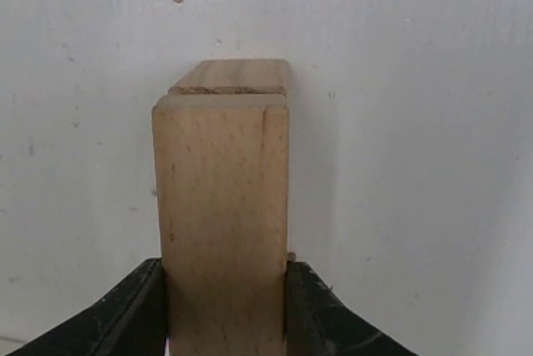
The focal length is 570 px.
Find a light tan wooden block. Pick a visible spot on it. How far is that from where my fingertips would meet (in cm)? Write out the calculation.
Where the fingertips would meet: at (224, 273), depth ≈ 14.9 cm
Light tan wooden block: at (221, 145), depth ≈ 12.5 cm
Ahead = object depth − fingertip depth = 12.5 − 14.9 = -2.4 cm
Right of the fingertips ≈ 0.0 cm
Down from the fingertips ≈ -3.1 cm
Straight-line distance = √(ahead² + right² + down²) = √((-2.4)² + 0.0² + (-3.1)²) = 3.9 cm
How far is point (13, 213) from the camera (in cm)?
22.2
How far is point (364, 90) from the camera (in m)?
0.195
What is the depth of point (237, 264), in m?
0.136
